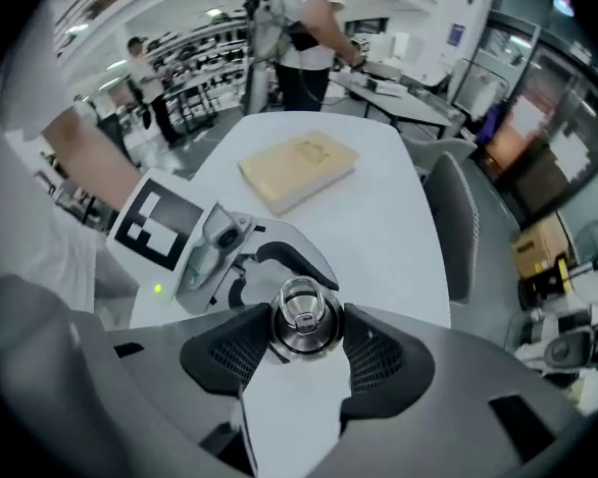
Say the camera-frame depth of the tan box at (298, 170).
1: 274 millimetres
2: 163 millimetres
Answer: 1
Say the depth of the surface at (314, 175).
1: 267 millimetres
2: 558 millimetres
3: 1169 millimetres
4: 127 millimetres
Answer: 1
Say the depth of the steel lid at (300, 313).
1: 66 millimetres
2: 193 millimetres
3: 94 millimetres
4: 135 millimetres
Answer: 3
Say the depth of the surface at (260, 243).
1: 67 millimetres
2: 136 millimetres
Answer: 2
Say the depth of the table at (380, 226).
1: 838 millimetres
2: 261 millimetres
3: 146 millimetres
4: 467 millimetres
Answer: 2
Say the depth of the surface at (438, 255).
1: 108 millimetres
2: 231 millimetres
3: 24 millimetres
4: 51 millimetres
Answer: 2
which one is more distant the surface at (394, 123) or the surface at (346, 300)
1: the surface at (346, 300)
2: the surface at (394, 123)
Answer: 2
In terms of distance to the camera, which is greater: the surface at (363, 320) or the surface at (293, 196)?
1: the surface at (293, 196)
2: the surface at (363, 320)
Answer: 1
